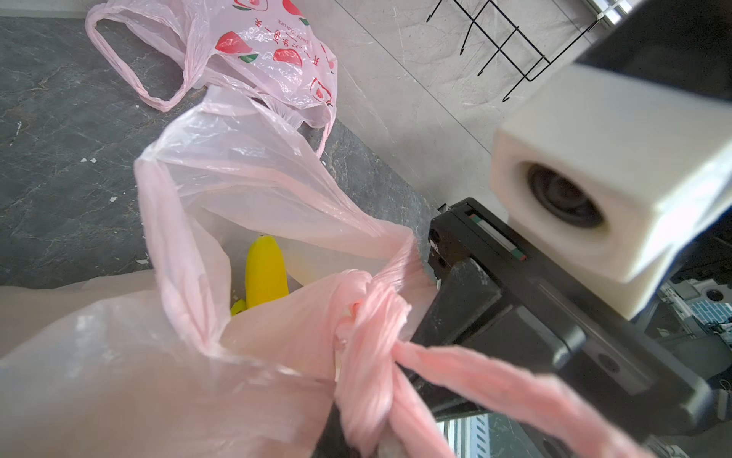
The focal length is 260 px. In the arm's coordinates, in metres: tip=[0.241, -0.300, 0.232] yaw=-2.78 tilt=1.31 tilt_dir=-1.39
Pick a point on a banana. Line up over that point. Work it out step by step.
Banana: pixel (265, 268)
Going straight down, the gripper lands at: (365, 363)
Error right in the picture ~ -0.030 m
Error up in the picture ~ 0.096 m
Picture right, in the arm's axes = (cos(yaw), sin(yaw)) = (cos(-2.78), sin(-2.78)) = (-0.935, -0.354)
Picture up, in the arm's axes = (-sin(yaw), cos(yaw)) = (0.354, -0.935)
Move = error right * picture right + error up * picture up = -0.030 * (-0.935, -0.354) + 0.096 * (0.354, -0.935) = (0.062, -0.079) m
New position = tip + move = (0.241, -0.300) + (0.062, -0.079) = (0.303, -0.379) m
Distance to move = sqrt(0.062**2 + (-0.079)**2) = 0.100 m
Lined up already (within 0.02 m)? 0.100 >= 0.02, so no
